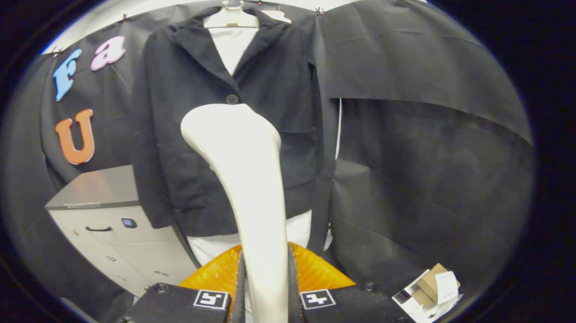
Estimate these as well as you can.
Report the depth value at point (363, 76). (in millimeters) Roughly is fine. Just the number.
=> 655
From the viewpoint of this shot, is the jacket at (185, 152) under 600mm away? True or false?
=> True.
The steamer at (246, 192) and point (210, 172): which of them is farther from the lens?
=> point (210, 172)
